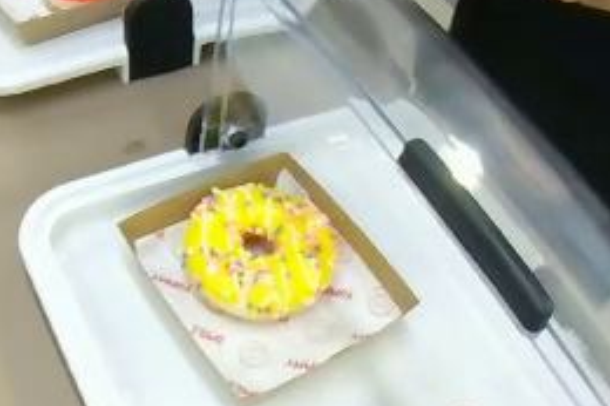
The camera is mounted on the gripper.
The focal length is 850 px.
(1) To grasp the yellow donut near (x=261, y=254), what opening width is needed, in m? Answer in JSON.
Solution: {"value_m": 0.091}
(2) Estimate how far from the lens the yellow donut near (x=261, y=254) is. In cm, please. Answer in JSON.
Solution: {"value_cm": 51.0}
